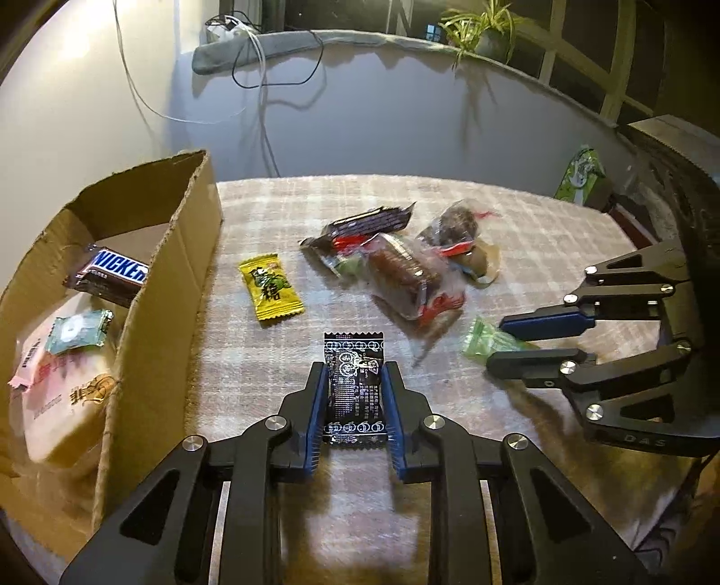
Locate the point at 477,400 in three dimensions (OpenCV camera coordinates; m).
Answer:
(0.065, 0.054, 0.131)

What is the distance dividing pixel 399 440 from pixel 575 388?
0.266ft

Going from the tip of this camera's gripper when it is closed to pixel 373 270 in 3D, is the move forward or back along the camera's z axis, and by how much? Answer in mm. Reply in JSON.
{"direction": "forward", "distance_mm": 30}

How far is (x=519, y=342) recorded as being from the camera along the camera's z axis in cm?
14.3

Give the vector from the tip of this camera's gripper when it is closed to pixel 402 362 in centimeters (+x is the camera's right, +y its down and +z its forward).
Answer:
(2.5, 0.0, 1.3)

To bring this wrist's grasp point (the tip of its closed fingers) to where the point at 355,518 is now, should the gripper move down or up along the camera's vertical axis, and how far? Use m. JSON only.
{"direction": "down", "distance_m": 0.058}

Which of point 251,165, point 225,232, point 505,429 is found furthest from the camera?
point 251,165

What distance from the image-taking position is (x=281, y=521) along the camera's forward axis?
0.281 feet

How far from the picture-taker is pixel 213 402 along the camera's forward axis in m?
0.119

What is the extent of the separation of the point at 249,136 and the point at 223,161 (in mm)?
97

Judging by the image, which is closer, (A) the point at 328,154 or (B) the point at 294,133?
(B) the point at 294,133

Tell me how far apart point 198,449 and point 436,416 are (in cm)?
7.4

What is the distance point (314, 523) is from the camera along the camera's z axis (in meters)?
0.087

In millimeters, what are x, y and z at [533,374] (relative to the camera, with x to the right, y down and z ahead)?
(86, 37, 110)

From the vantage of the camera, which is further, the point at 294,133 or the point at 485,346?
the point at 294,133

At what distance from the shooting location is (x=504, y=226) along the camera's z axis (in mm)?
240

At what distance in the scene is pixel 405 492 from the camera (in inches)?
3.86

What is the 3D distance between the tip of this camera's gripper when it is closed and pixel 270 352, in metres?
0.047

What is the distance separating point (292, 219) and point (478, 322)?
0.524ft

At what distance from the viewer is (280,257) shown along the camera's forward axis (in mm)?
187

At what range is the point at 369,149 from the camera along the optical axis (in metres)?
0.618

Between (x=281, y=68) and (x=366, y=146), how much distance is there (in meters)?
0.289

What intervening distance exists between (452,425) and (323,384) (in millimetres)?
51

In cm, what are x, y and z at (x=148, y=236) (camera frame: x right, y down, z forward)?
(-18.5, -5.5, 19.2)

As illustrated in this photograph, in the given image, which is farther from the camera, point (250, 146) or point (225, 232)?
point (250, 146)

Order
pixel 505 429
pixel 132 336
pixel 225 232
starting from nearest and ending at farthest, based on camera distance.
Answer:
pixel 132 336
pixel 505 429
pixel 225 232

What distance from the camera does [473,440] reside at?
0.072m
